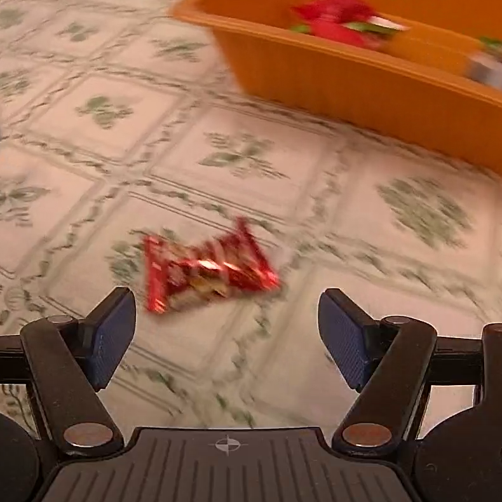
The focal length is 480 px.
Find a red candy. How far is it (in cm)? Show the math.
Pixel: (229, 265)
Edge pixels: (146, 275), (262, 252)
Size in the image = sqrt((262 - 146)^2 + (275 - 252)^2) = 118 px
Physical size ≈ 4.9 cm
Depth = focal length * physical size / size in the image = 480 * 4.9 / 118 = 19.9 cm
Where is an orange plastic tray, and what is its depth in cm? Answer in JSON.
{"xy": [417, 95], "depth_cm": 22.4}
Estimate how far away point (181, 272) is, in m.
0.192
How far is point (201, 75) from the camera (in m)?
0.325
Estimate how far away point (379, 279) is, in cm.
19.9
